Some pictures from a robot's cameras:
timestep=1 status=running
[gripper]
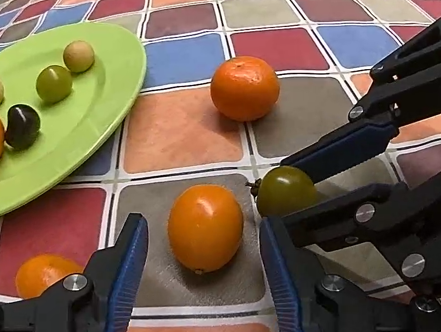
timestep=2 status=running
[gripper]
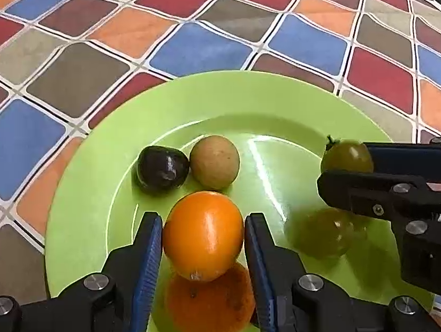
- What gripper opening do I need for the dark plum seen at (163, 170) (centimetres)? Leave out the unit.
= 2.9
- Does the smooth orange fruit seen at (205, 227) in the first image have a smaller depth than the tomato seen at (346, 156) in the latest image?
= Yes
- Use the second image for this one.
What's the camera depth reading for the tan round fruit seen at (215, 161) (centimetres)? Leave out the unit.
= 17.2
